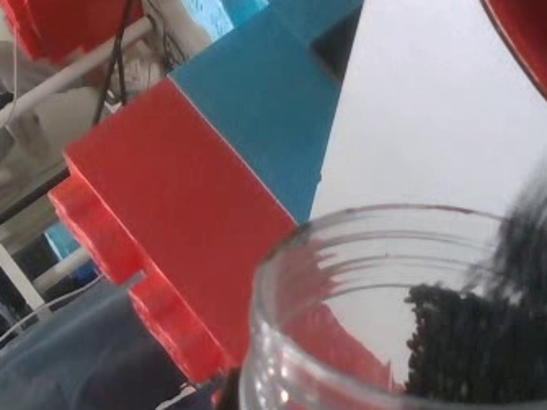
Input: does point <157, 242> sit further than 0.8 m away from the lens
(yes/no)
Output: Yes.
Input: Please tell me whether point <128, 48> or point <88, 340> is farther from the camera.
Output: Point <128, 48>.
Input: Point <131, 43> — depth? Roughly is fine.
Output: About 2.56 m.
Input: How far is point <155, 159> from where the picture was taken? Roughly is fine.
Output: About 1.05 m.
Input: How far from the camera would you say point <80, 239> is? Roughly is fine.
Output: About 1.07 m.
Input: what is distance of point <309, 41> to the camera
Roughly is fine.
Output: About 1.11 m.
